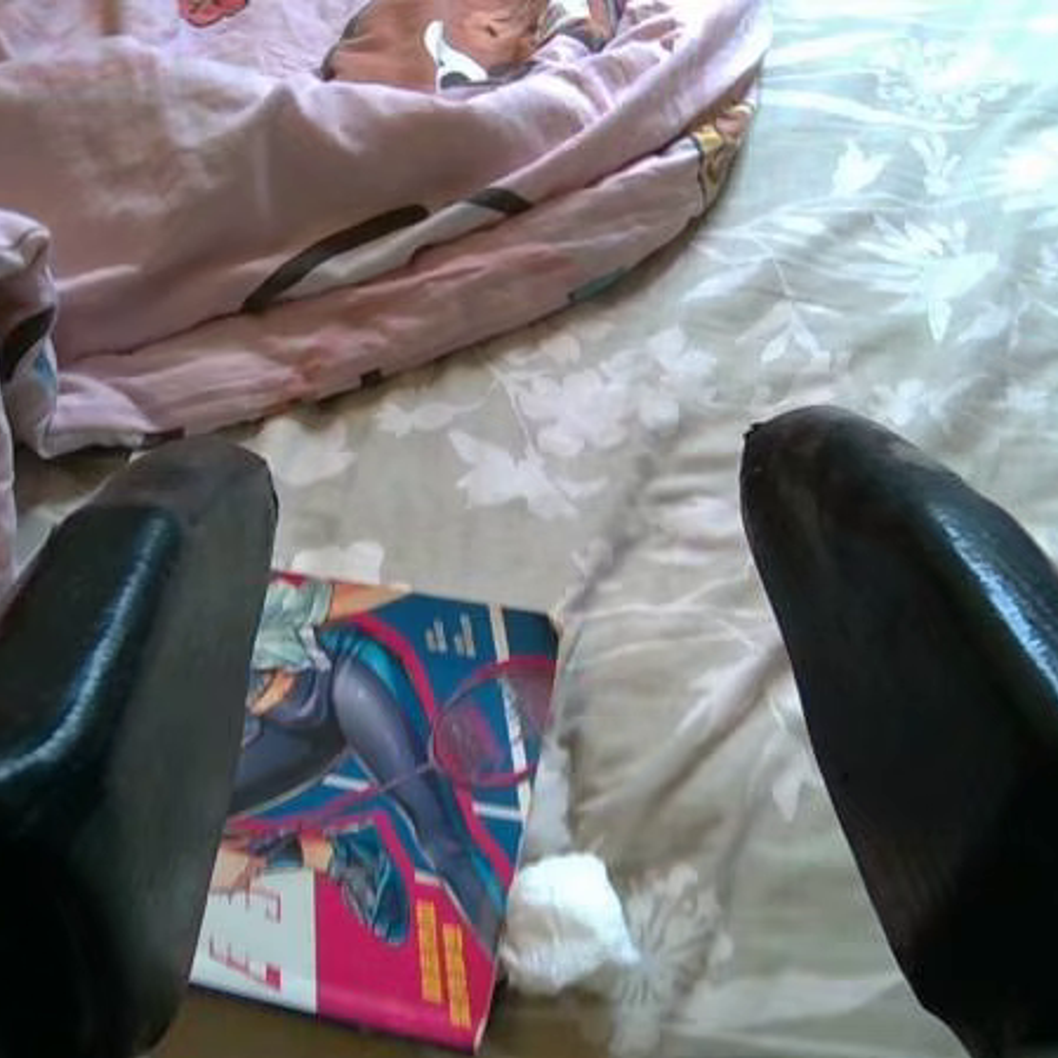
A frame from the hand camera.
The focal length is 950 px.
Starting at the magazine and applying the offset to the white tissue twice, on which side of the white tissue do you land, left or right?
Right.

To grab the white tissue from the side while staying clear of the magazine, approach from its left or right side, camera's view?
Right.

